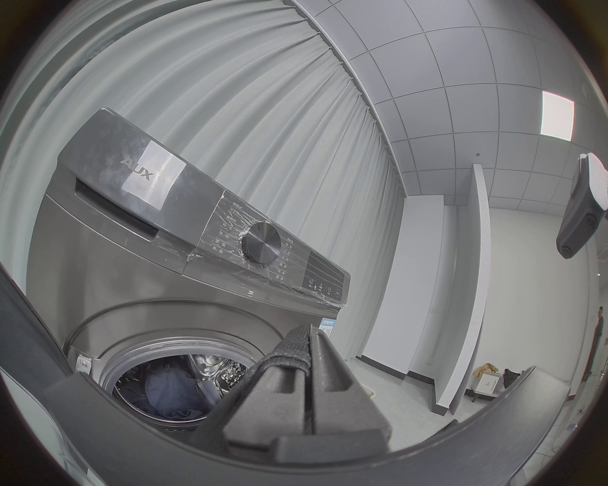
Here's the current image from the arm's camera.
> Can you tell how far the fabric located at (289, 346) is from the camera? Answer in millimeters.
63 mm
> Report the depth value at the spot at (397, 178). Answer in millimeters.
2449 mm
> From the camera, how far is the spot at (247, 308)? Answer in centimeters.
23.3 cm
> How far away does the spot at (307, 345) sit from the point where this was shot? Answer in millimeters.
68 mm
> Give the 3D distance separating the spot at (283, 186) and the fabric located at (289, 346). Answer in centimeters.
91.5 cm
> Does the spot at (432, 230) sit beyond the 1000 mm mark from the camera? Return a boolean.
true
